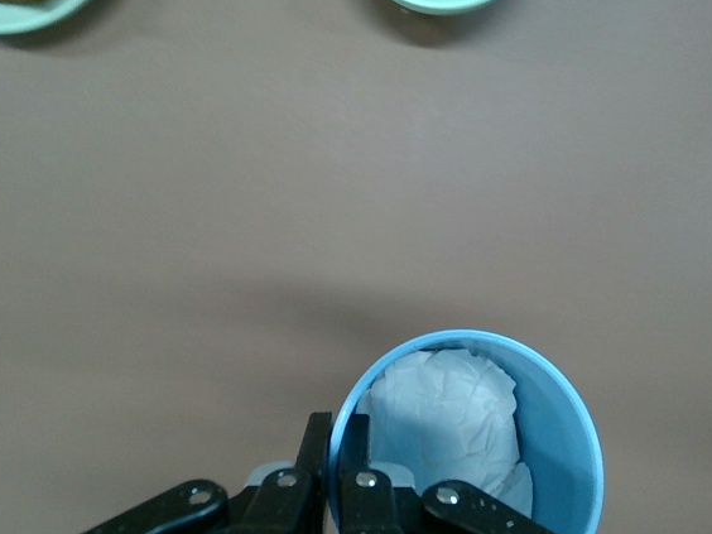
depth check: the spot at (519, 82) beyond the spot at (54, 494)? (yes/no)
Answer:
No
Calculate the distance from the spot at (290, 524) to the spot at (248, 432).
Answer:
32.3cm
Is it the spot at (232, 177) or the spot at (290, 524) that's farther from the camera?
Answer:
The spot at (232, 177)
Tell me how far into the scene the spot at (284, 345) sits, measured from the camera.
Answer:
39.0cm
Tell me how far into the scene the spot at (418, 104) sits, measured from the camera.
Answer:
35.8cm
So how far away from us is the spot at (248, 432) in this picture?
Answer:
40.2cm
